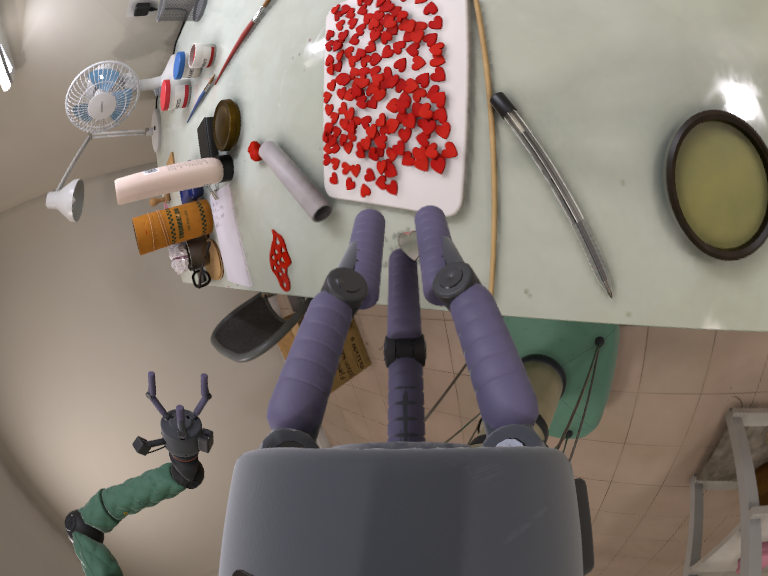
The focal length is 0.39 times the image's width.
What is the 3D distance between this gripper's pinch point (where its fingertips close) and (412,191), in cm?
9.4

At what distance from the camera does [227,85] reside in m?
0.343

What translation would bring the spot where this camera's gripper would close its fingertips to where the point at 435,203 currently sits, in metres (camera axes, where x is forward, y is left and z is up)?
(0.069, -0.028, 0.041)

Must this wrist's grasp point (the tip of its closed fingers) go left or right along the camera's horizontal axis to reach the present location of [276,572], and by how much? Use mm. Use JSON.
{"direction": "left", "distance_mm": 22}

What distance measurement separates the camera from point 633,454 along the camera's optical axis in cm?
73.8

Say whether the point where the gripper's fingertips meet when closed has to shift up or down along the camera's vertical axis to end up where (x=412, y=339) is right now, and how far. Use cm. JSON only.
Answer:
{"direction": "down", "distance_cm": 3.8}

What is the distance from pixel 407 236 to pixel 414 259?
13 mm

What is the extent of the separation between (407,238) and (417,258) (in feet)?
0.046

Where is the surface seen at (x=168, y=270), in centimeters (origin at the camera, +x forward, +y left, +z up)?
(151.0, 134.3, 10.9)

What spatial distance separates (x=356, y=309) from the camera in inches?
3.66

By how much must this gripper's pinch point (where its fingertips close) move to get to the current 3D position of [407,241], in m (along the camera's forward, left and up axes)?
(0.015, -0.004, 0.005)

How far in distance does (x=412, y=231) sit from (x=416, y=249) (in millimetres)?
15

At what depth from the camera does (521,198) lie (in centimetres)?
16.3

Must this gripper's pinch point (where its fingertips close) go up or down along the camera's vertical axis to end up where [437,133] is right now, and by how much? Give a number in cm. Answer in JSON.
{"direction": "up", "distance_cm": 8.4}

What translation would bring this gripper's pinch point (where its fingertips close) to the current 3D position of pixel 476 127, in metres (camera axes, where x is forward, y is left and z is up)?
(0.035, -0.051, 0.085)

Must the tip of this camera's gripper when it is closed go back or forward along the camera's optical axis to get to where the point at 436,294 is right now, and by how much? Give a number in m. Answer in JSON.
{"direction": "back", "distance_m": 0.040}

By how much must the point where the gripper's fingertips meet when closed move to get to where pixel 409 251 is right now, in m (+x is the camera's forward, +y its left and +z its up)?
(0.012, -0.005, 0.000)

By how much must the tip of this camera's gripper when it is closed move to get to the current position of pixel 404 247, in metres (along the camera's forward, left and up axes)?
(0.012, -0.002, 0.002)

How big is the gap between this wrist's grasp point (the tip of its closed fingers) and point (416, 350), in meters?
0.045

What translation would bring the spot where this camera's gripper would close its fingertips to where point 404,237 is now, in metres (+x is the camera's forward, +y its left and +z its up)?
(0.013, -0.002, 0.007)
